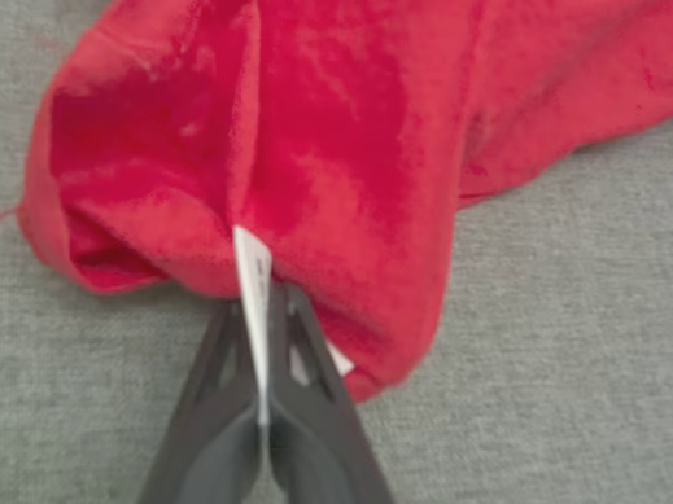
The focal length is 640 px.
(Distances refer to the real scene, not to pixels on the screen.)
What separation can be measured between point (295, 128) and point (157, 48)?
0.03m

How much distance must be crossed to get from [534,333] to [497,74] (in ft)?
0.18

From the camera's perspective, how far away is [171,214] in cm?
10.7

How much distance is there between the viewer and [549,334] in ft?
0.45

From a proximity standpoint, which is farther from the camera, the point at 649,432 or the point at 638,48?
the point at 638,48

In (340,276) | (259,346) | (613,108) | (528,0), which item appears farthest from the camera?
(613,108)

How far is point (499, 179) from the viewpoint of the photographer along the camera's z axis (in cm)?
14.5

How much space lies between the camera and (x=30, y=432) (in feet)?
0.32

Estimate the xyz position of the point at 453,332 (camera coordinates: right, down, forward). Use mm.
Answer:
(23, 16, 131)

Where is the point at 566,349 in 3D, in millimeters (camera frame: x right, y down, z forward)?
(48, 21, 138)

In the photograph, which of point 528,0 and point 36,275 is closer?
point 36,275

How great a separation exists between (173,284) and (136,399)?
2.2cm

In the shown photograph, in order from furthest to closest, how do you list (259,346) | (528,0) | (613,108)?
(613,108), (528,0), (259,346)

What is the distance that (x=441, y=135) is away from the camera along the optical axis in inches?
4.35

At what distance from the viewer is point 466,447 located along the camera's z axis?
121 mm

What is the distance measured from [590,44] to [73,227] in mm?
113

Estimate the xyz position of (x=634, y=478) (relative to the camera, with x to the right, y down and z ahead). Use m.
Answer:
(0.059, 0.046, 0.130)

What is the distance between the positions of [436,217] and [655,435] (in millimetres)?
71

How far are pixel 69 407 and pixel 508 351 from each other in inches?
3.38

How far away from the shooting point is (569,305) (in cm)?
14.3

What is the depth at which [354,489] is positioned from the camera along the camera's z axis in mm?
66

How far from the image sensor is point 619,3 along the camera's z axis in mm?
138

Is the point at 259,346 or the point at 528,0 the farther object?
the point at 528,0
